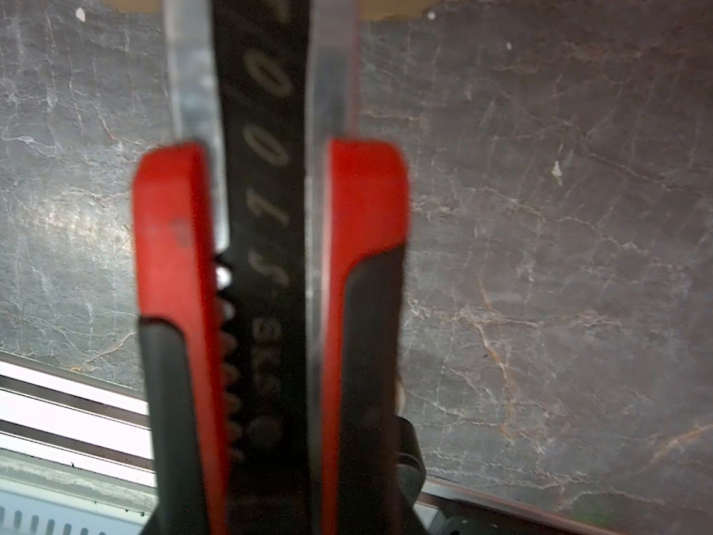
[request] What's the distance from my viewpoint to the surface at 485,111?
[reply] The surface at 485,111 sits about 212 mm away.
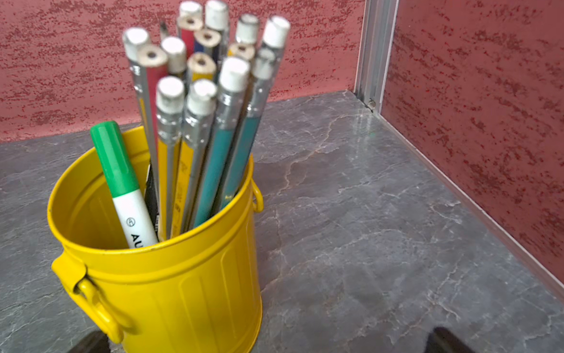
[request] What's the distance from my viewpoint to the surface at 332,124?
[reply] The surface at 332,124 sits about 410 mm away.
